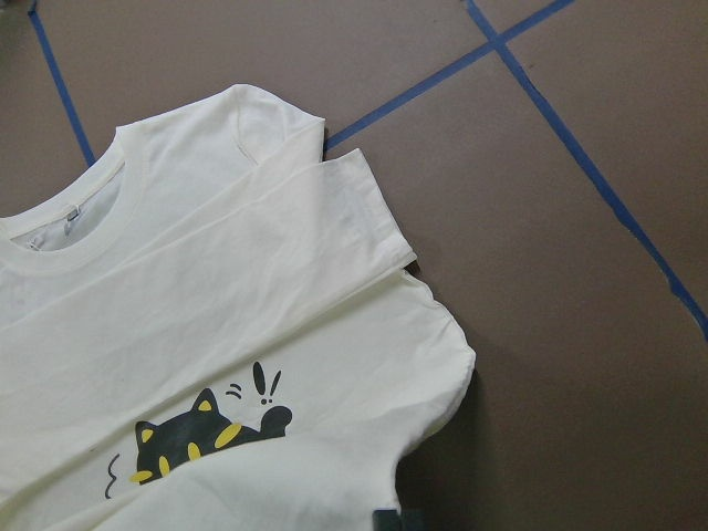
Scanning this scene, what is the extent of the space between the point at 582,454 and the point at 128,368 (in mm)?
385

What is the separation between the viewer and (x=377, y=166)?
18.03 inches

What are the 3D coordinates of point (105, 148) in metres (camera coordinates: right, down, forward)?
(-0.257, -0.118, 0.526)

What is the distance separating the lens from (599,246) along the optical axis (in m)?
0.40

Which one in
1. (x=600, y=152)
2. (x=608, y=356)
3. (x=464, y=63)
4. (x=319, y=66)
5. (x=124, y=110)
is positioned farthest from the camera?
(x=124, y=110)

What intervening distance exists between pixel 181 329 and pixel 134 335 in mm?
48

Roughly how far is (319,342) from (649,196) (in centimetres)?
28.9

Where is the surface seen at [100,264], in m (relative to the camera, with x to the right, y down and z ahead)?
(-0.246, 0.001, 0.494)

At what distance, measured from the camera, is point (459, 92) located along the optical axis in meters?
0.45

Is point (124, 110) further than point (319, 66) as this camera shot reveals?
Yes

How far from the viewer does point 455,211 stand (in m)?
0.43

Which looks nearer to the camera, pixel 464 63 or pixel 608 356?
pixel 608 356

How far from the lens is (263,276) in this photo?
1.497ft

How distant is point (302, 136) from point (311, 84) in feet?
0.20

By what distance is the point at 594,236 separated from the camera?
0.40 metres

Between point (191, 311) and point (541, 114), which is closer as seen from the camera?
point (541, 114)

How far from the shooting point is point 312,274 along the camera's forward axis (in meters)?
0.45

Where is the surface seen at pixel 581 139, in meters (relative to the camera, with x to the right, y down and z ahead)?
(0.186, -0.102, 0.422)

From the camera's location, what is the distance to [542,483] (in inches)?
14.76

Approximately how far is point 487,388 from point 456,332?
0.05 metres

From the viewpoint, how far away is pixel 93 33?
56.3 cm

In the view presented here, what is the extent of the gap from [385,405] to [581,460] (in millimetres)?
148

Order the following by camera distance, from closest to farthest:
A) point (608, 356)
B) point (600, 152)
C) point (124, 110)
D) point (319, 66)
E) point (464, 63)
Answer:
point (608, 356)
point (600, 152)
point (464, 63)
point (319, 66)
point (124, 110)
